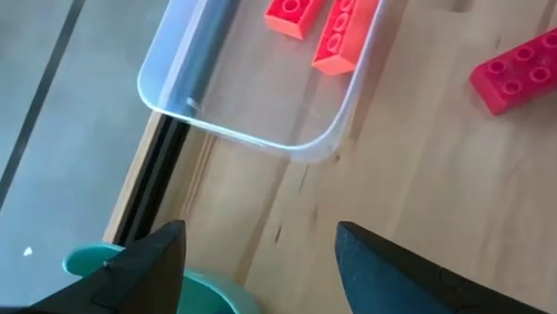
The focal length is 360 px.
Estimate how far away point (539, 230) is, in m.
0.22
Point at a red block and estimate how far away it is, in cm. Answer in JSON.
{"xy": [543, 64], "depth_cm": 21.8}
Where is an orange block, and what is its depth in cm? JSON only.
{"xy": [346, 29], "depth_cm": 25.2}
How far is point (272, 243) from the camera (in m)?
0.28
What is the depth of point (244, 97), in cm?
30.5
